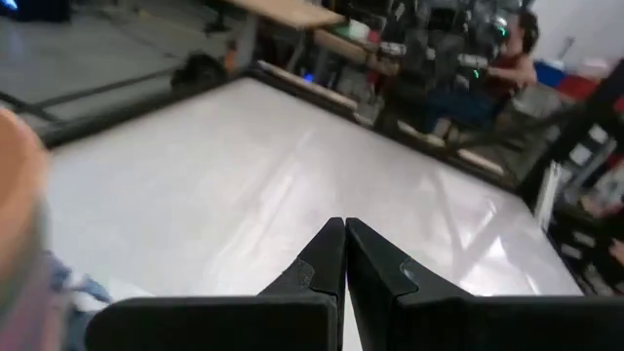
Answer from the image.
Camera-wise, the spot at pixel x=70, y=62 or the table at x=343, y=193, which is closer?
The table at x=343, y=193
Camera-to-spot at pixel x=408, y=190 range, in centimetres? No need to be exact. Don't use digits.
Fifty-eight centimetres
Compute the depth of the spot at pixel x=467, y=52 in camera coordinates. I need it in centimetres. No need to be exact. Don't use digits.
Fifty-two centimetres
From the camera, how far is the spot at pixel x=190, y=235, in centimetres? No need to be exact. Don't use digits.
Thirty-two centimetres
Based on this photo, what's the distance between the spot at pixel x=55, y=136 and the table at x=343, y=193, in centimetres? No need to be exact. Don't use digits.
Thirty-seven centimetres
